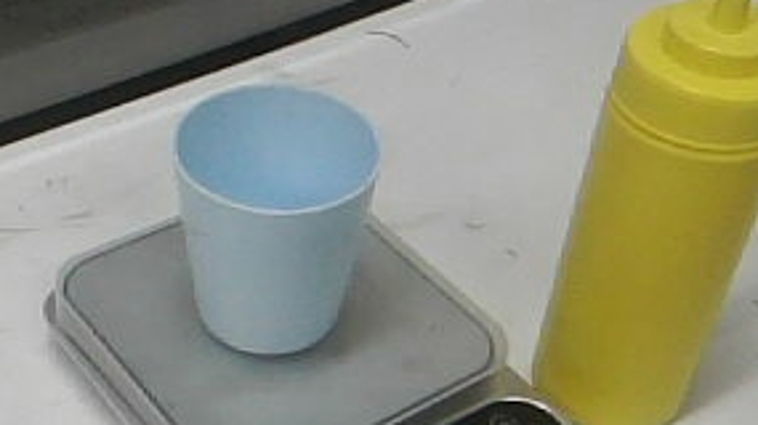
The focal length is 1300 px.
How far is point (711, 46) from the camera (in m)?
0.423
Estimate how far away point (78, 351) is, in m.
0.528
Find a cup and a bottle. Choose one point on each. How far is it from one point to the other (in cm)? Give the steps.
Cup: at (277, 160), depth ~ 50.1 cm
Bottle: at (695, 120), depth ~ 42.6 cm
Difference across the image ~ 13.6 cm
Depth difference = 50.1 - 42.6 = 7.5 cm
Distance = sqrt(difference across the image**2 + depth difference**2) = sqrt(13.6**2 + 7.5**2) = 15.5 cm
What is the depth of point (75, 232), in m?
0.614
